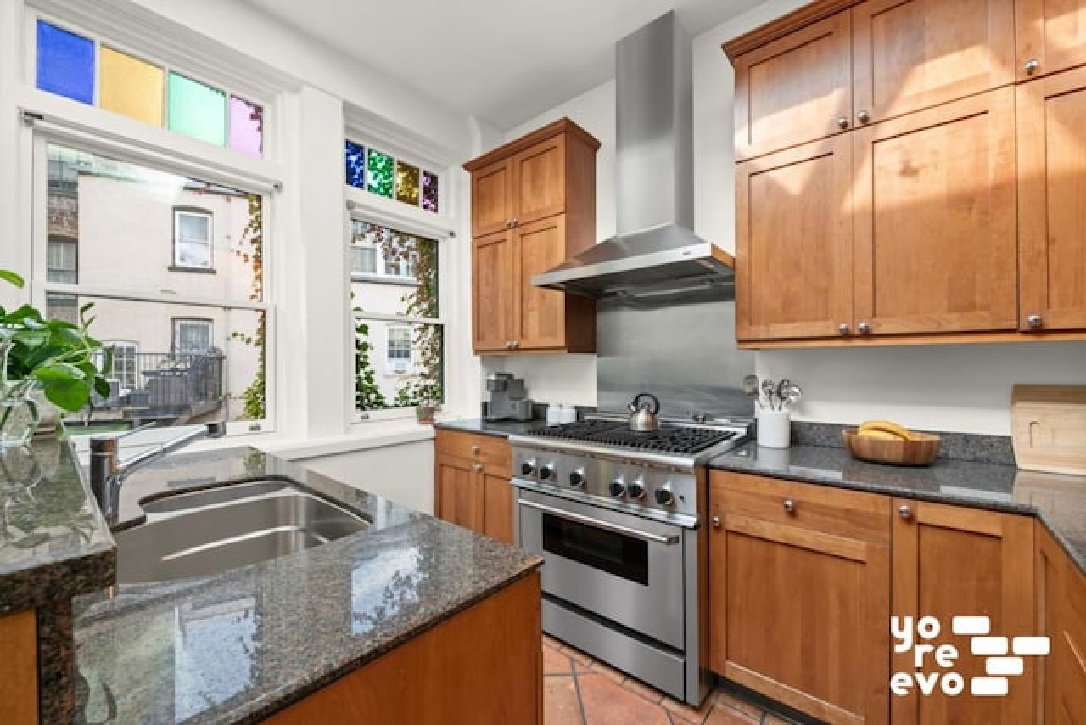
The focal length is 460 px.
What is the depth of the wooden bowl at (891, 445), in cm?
165.4
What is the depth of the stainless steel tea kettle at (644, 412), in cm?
229.9
